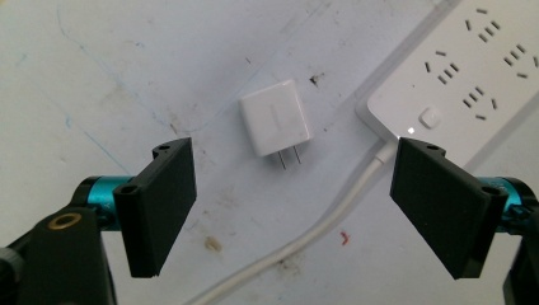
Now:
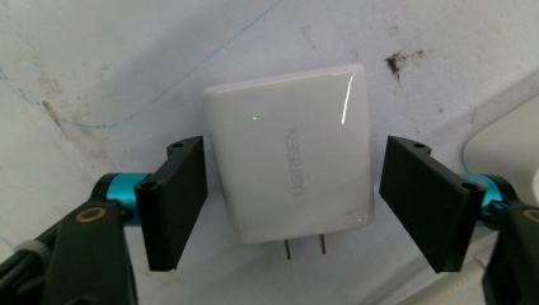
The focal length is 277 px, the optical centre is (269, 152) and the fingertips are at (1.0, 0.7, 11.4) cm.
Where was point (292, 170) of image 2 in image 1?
[275, 120]
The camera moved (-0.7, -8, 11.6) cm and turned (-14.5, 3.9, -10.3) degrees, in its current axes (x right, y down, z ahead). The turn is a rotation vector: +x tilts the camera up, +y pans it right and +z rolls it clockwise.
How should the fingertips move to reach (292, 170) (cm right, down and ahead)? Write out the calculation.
Same point in image 1: (275, 120)
Lens distortion: small
With the camera's turn undone = (275, 120) rotated by (14.5, -3.9, 10.3) degrees = (268, 46)
Disparity in y = 46 - 170 = -124 px
Pixels from centre = 46 - 152 = -106 px
Depth = (focal length * move down - pixels from centre * move ahead) / disparity = (277 * (-8) - (-106) * 11.6) / (-124) = (-2216 - (-1229.6)) / (-124) = -986.4 / (-124) = 8.0 cm
Right of the camera = (x - centre x) * depth / focal length = (292 - 269) * 8.0 / 277 = 0.7 cm
Down from the camera = (y - centre y) * depth / focal length = (170 - 152) * 8.0 / 277 = 0.5 cm
From the fingertips = (right, down, depth) - fingertips = (0.7, 0.5, 8.0) - (1.0, 0.7, 11.4) = (-0.3, -0.2, -3.4) cm
Between the fingers? maybe
